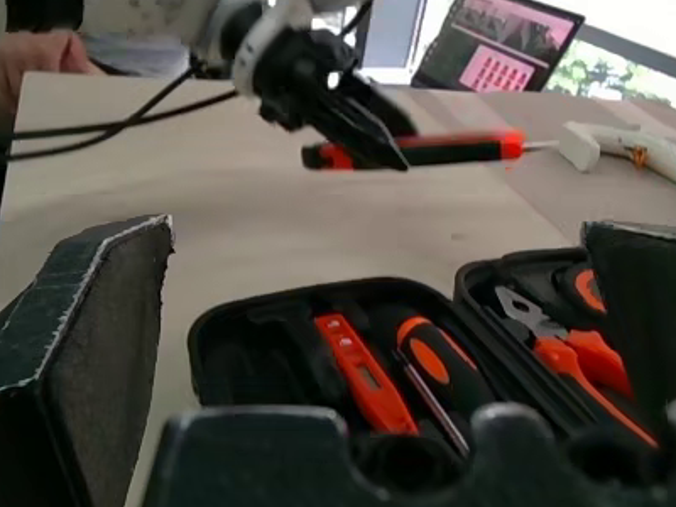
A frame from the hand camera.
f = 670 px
[INFO] camera range gap the point at [504, 205] over the point at [337, 367] (cm): 22
[INFO] depth to the point at [475, 316] (cm): 35
[INFO] which nearer the point at [132, 430] or the point at [438, 53]: point at [132, 430]
[INFO] the point at [445, 301] range from camera (cm): 35
[INFO] the point at [262, 44] camera depth (cm): 37
